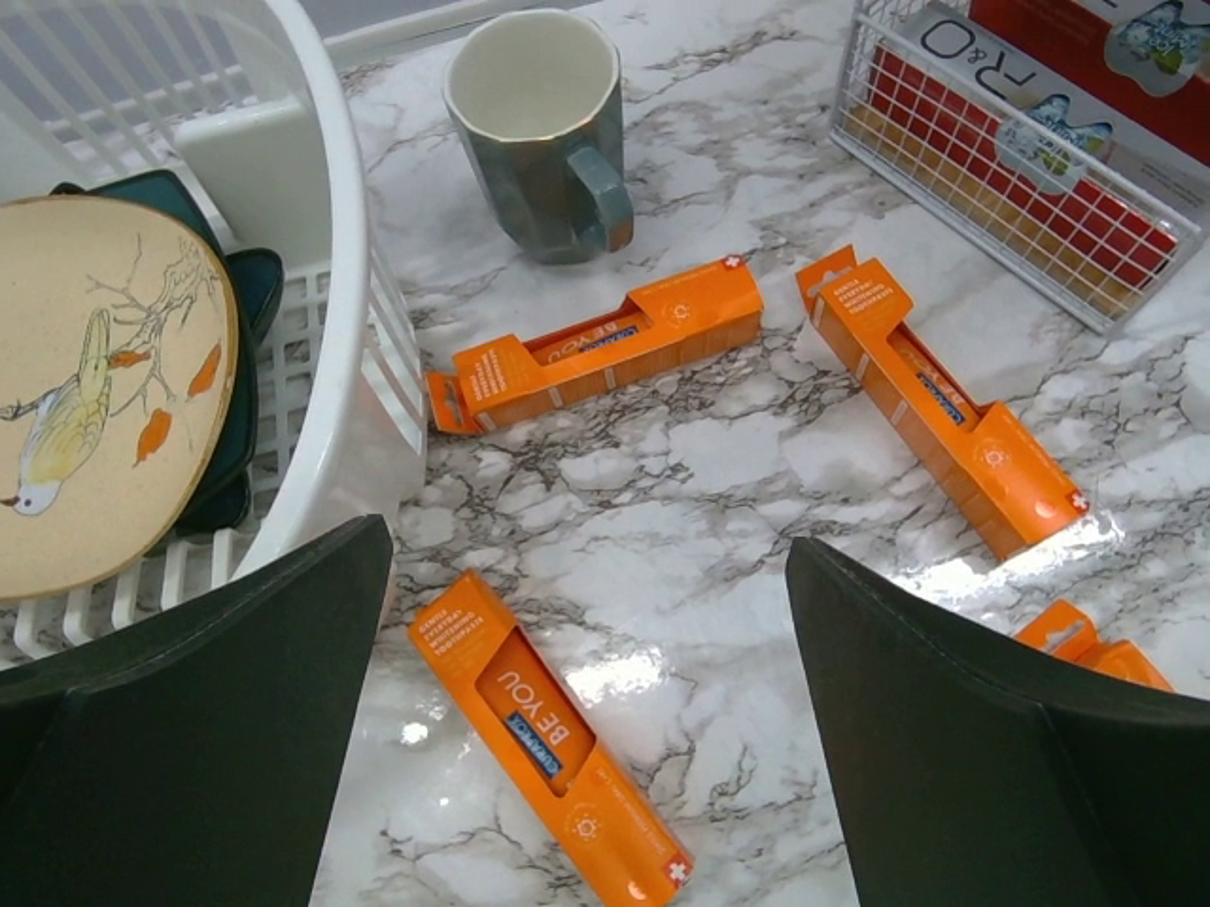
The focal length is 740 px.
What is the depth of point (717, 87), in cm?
47.1
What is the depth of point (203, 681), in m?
0.085
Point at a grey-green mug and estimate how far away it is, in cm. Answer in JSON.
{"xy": [535, 76], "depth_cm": 35.9}
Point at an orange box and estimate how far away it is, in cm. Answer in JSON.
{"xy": [467, 637], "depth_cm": 33.0}
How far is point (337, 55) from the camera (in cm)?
52.2
